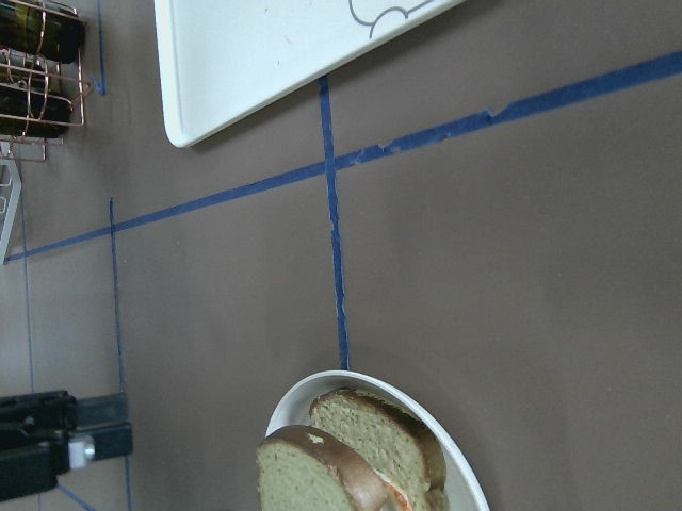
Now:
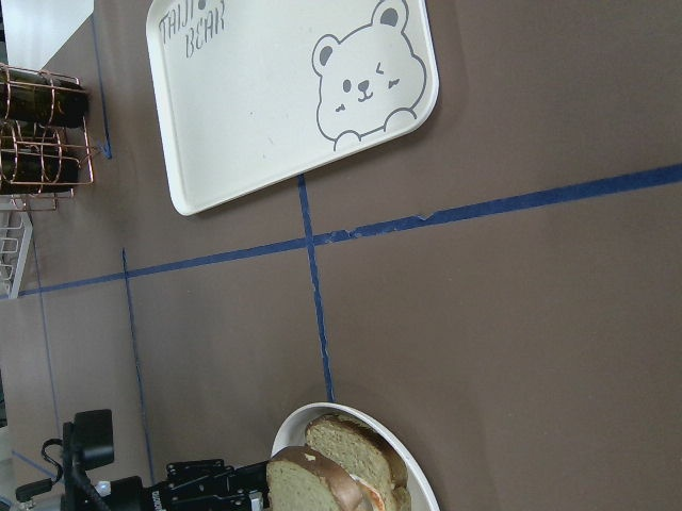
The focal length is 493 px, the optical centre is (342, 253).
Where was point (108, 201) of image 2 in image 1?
[99, 145]
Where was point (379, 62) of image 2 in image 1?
out of view
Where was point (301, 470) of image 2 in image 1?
[302, 455]
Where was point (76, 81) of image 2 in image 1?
[73, 10]
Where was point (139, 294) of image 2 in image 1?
[125, 250]
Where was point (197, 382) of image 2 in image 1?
[183, 352]
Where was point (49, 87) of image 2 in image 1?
[40, 9]
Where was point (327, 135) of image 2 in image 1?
[362, 20]
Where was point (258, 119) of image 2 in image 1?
[274, 18]
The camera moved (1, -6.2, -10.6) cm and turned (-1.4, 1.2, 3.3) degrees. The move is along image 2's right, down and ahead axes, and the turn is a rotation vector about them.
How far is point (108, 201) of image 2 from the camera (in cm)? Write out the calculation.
Same point in image 1: (99, 145)
Lens distortion: small
Without the rotation = (99, 145) rotated by (1.4, -1.2, -3.3) degrees = (78, 146)
Shift in y = 146 - 201 = -55 px
Pixels from centre = 146 - 253 = -107 px
Depth = (focal length · move down - pixels from centre · move ahead) / shift = (493 · (-6.2) - (-107) · (-10.6)) / (-55) = (-3056.6 - 1134.2) / (-55) = -4190.8 / (-55) = 76.2 cm
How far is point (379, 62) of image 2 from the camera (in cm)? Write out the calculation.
Same point in image 1: out of view, so can't triangulate
Estimated depth ≈ 39.7 cm
